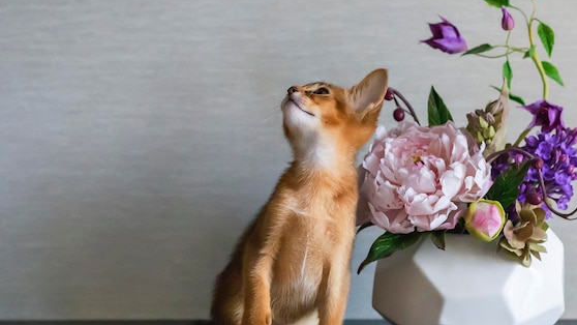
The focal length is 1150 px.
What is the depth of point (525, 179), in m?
0.972
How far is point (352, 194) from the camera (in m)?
0.939
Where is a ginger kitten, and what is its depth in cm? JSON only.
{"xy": [297, 243], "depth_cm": 92.0}
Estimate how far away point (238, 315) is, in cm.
92.9
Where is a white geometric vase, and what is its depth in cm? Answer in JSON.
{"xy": [471, 297], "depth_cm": 94.7}
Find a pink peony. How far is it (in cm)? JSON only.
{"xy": [422, 177], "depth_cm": 93.4}
